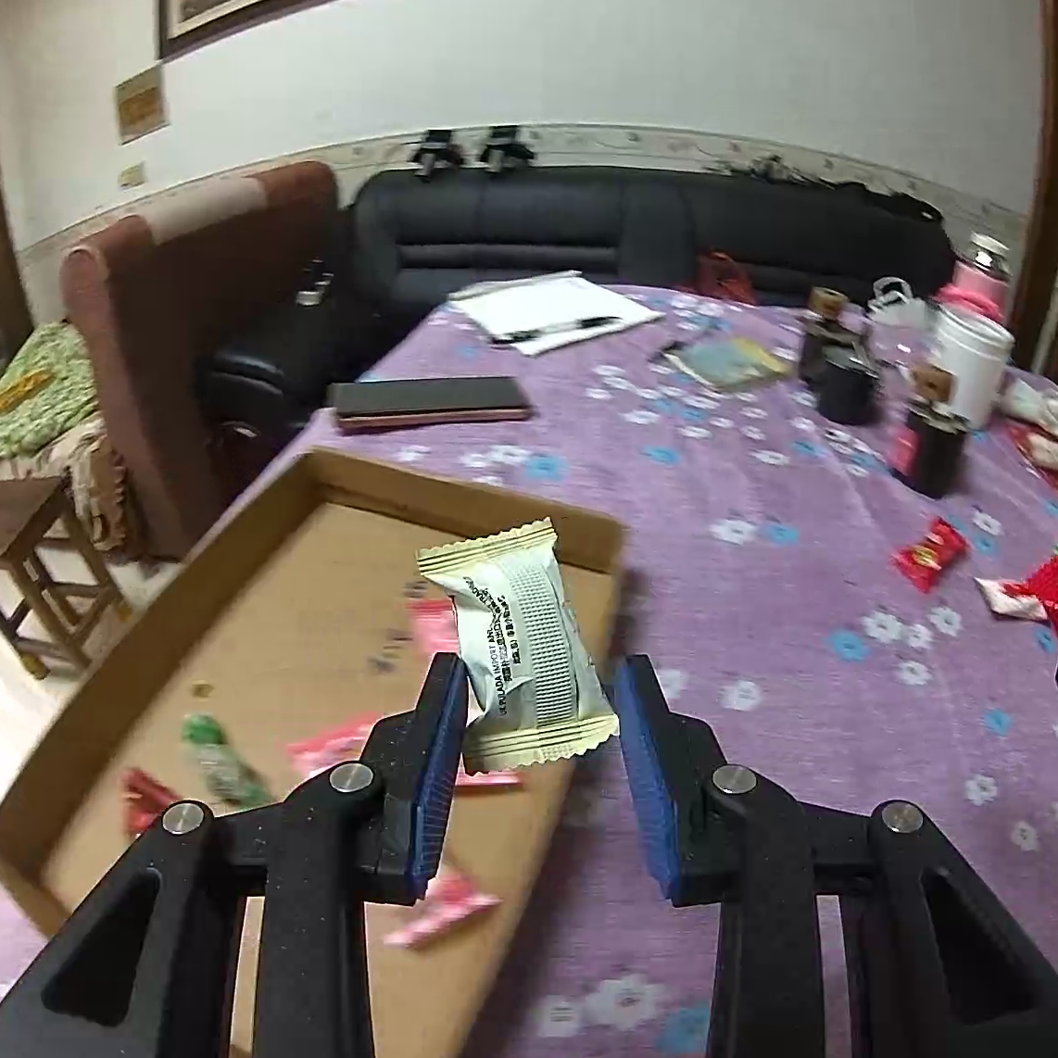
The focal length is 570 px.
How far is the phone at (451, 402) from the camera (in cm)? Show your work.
True span ≈ 16.1 cm
Endpoints: (330, 409), (529, 399)
Span in the image = √((529 - 330)² + (409 - 399)²) = 199 px
Depth = focal length · true span / span in the image = 570 · 16.1 / 199 = 46.1 cm
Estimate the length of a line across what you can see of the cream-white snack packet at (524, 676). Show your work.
True span ≈ 5.4 cm
Endpoints: (488, 535), (546, 763)
Span in the image = √((546 - 488)² + (763 - 535)²) = 235 px
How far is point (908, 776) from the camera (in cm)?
20.7
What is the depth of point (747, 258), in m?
1.327
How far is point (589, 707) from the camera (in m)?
0.116
